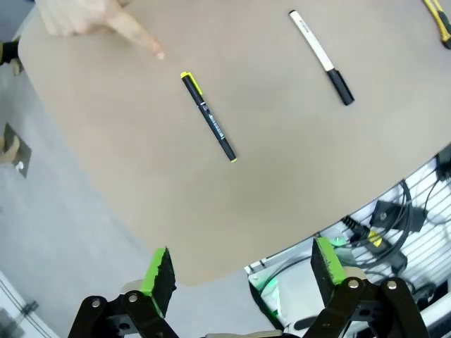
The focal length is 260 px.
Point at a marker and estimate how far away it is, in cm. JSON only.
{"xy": [188, 80], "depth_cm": 31.0}
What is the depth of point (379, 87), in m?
0.280
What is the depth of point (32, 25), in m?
0.319
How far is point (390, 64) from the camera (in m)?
0.267
